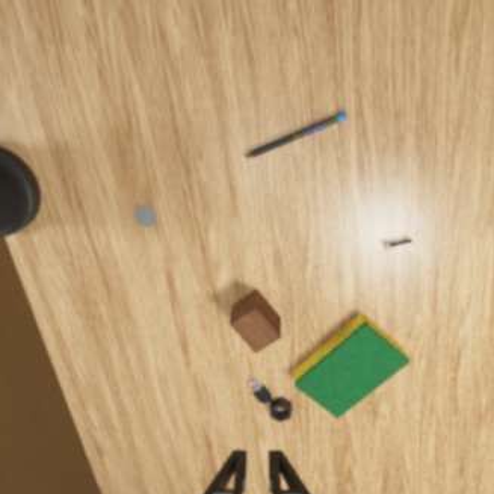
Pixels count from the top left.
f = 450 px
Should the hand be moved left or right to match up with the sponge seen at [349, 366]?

Right.

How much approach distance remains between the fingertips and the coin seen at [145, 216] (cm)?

29.9 centimeters.

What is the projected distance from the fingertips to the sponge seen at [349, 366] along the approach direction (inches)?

12.7 inches.

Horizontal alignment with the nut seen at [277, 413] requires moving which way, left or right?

Right.

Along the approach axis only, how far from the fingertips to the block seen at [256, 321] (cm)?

28.6 centimeters.

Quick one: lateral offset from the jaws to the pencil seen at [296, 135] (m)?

Right by 0.035 meters.

